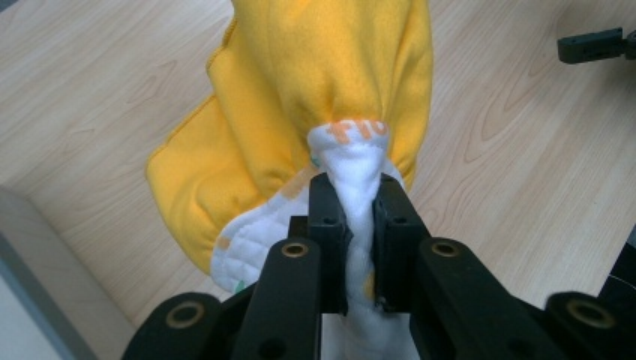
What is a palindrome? A palindrome is a word or phrase that reads the same forwards and backwards, such as "level".
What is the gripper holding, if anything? A yellow and white cloth item
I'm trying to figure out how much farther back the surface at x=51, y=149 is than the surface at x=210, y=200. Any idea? Roughly 13.4 centimetres
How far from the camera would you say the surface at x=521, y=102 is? Roughly 29.7 centimetres
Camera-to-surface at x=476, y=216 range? Roughly 26.3 centimetres
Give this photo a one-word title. Grasp
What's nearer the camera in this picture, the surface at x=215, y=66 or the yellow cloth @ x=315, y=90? The yellow cloth @ x=315, y=90
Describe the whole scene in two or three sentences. A black gripper pinches the white part of a soft yellow and white fabric item above a light wood-grain surface. A pale grey object with a straight edge sits at the lower left. Part of a black object shows at the upper right.
